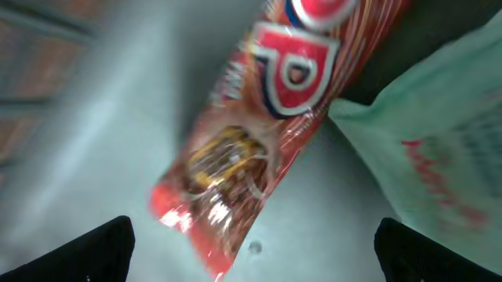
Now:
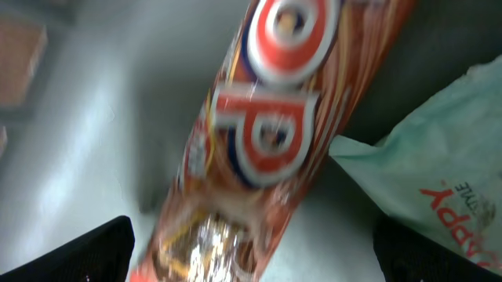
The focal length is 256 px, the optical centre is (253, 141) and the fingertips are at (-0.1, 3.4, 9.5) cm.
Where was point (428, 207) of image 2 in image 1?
[404, 155]
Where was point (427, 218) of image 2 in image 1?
[402, 165]
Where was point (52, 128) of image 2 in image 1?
[115, 52]
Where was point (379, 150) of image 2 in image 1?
[369, 111]
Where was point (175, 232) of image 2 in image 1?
[205, 146]
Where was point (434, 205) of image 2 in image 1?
[409, 153]
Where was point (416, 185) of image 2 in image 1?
[395, 138]
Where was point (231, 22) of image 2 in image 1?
out of view
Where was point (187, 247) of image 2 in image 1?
[214, 159]
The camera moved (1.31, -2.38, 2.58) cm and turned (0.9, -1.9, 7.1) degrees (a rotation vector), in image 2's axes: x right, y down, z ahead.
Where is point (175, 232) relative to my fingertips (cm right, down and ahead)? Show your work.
Same point in image 1: (205, 146)
Lens distortion: small
Without the rotation = (205, 146) rotated by (-0.9, 1.9, -7.1) degrees = (215, 155)
Parallax in y = 155 - 232 = -77 px
Pixels from centre = 155 - 141 = 14 px
Depth = (focal length · move down - pixels from centre · move ahead) / parallax = (256 · (-2.38) - 14 · 2.58) / (-77) = (-609.28 - 36.12) / (-77) = -645.4 / (-77) = 8.4 cm
Right of the camera = (x - centre x) · depth / focal length = (175 - 253) · 8.4 / 256 = -2.6 cm
Down from the camera = (y - centre y) · depth / focal length = (232 - 141) · 8.4 / 256 = 3.0 cm
Offset = (right, down, depth) - fingertips = (-2.6, 3.0, 8.4) - (-0.1, 3.4, 9.5) = (-2.5, -0.4, -1.1) cm
Between the fingers? maybe
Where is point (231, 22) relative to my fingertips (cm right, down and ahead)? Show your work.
Same point in image 1: out of view, so can't triangulate
Estimated depth ≈ 8.6 cm
Right of the camera = (x - centre x) · depth / focal length = (231 - 253) · 8.6 / 256 = -0.7 cm
Down from the camera = (y - centre y) · depth / focal length = (22 - 141) · 8.6 / 256 = -4.0 cm
Offset = (right, down, depth) - fingertips = (-0.7, -4.0, 8.6) - (-0.1, 3.4, 9.5) = (-0.6, -7.4, -0.9) cm
Between the fingers? no
